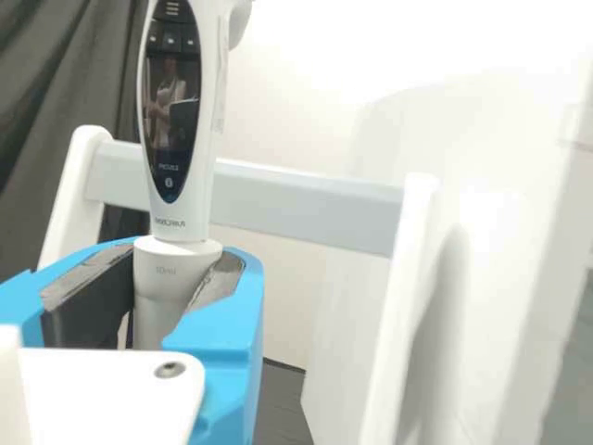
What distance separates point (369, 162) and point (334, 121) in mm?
567

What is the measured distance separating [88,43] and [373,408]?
43.18 inches

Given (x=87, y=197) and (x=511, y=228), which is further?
(x=87, y=197)

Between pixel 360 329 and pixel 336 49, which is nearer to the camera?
pixel 360 329

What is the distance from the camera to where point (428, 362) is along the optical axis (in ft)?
1.013

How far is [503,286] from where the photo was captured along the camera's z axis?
24.6 cm

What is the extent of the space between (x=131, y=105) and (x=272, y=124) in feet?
1.277

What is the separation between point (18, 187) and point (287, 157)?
2.165 ft

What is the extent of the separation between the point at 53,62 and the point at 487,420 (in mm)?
1120

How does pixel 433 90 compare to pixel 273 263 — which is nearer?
pixel 433 90

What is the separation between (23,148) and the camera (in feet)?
3.247

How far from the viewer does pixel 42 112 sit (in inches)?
39.12

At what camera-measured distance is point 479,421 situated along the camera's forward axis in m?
0.252

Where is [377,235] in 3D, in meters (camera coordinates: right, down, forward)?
(0.054, 0.009, 0.281)

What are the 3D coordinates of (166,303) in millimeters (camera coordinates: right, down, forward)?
(-39, 24, 119)

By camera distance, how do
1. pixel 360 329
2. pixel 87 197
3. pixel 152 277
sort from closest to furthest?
pixel 152 277, pixel 87 197, pixel 360 329

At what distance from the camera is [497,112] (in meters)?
0.269

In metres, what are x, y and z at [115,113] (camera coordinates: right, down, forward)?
(-0.481, -0.283, 1.059)

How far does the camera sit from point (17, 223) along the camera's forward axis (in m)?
1.013

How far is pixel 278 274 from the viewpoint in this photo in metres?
1.100

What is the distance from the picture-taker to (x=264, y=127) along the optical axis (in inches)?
42.01

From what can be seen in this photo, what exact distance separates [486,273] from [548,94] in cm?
11.1

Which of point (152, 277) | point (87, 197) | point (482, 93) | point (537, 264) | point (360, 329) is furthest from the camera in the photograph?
point (360, 329)
